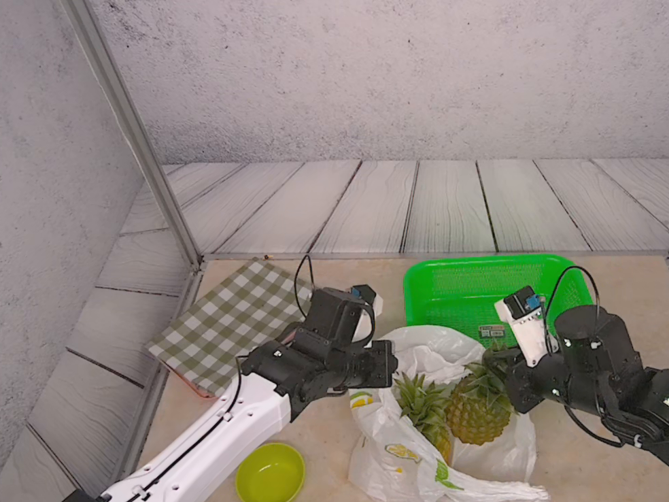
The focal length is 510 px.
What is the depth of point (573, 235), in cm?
124.4
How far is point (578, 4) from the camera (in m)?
0.851
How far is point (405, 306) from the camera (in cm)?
101.8
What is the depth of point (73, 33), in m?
0.844
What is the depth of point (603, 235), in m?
1.244
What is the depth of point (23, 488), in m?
0.719
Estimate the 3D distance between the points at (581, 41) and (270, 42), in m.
0.544
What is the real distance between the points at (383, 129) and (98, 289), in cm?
60.2
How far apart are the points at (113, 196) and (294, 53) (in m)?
0.429
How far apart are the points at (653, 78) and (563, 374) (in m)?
0.665
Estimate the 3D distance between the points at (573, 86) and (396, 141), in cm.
35.4
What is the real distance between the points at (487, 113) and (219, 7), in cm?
50.6
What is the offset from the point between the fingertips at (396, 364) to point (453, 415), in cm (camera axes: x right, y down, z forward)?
8.8, 7.6, -2.1
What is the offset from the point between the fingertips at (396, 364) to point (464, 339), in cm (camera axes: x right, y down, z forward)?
11.4, -3.2, 6.6
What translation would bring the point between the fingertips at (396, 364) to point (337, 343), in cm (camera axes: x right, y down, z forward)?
-6.8, -5.0, -17.7
